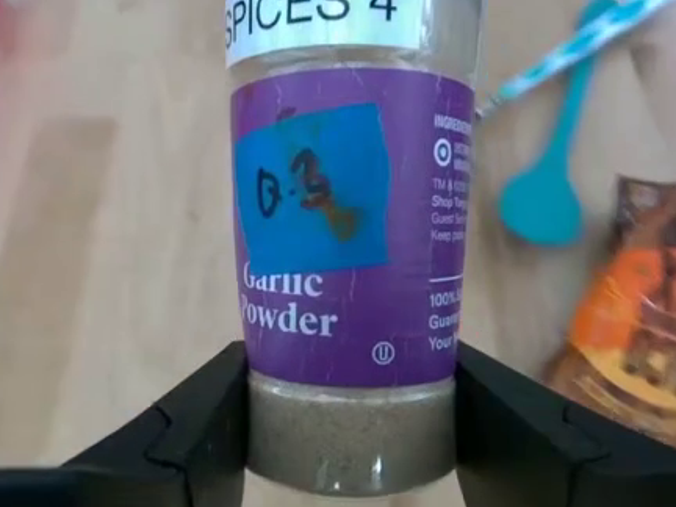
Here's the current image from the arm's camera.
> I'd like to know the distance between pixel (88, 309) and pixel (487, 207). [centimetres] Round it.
Just about 19 centimetres.
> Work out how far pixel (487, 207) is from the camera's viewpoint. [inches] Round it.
It's roughly 10 inches from the lens.
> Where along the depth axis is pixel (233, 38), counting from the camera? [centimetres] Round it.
Around 8 centimetres.
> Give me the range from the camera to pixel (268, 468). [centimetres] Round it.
Estimated at 8 centimetres.
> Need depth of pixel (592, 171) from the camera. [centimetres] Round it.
Around 26 centimetres.
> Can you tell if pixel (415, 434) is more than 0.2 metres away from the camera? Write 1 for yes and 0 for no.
0
